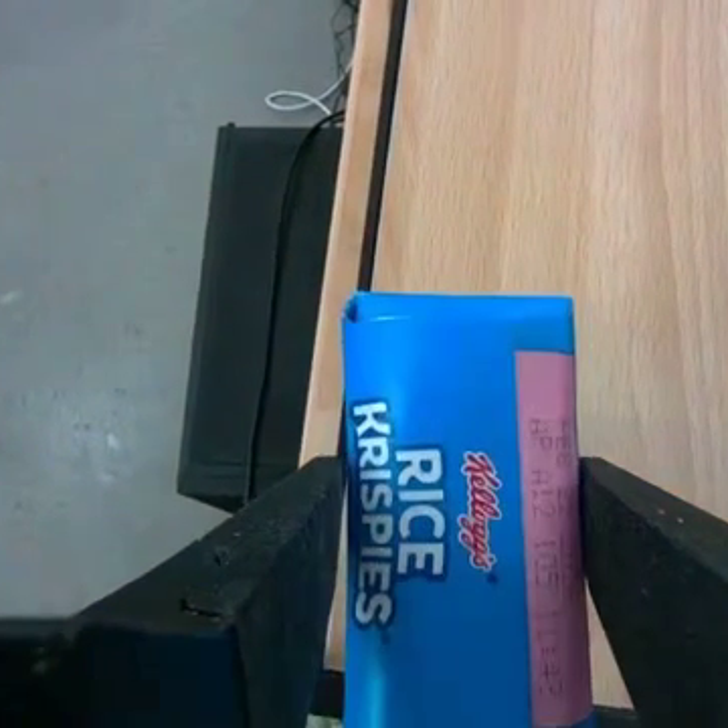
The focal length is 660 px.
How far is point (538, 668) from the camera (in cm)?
9.3
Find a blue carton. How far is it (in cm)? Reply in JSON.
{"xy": [468, 605], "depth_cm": 9.4}
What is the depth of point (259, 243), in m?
0.779
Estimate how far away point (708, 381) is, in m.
0.225
